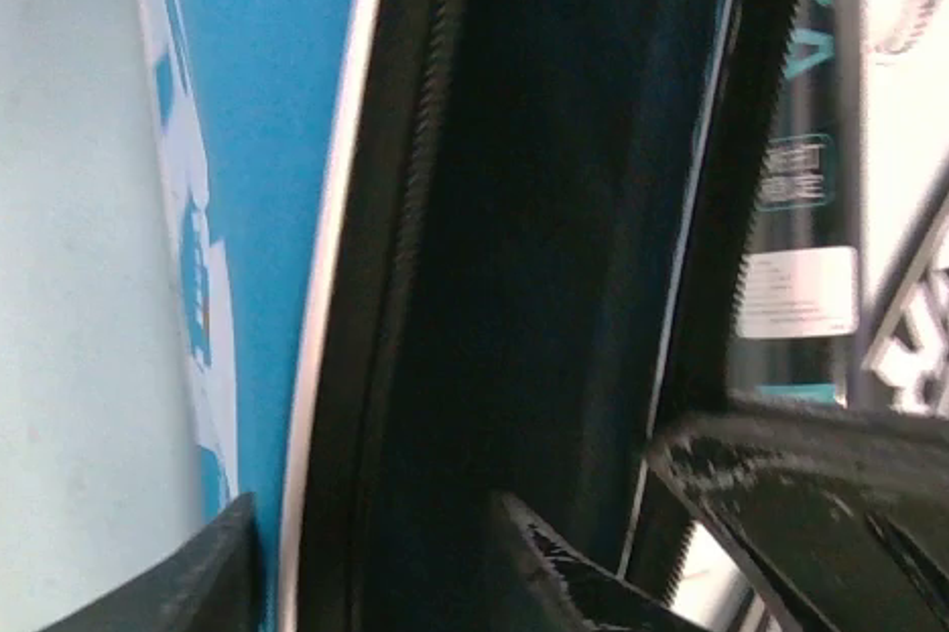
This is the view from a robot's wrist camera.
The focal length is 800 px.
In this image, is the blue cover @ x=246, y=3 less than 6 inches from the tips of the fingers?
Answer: yes
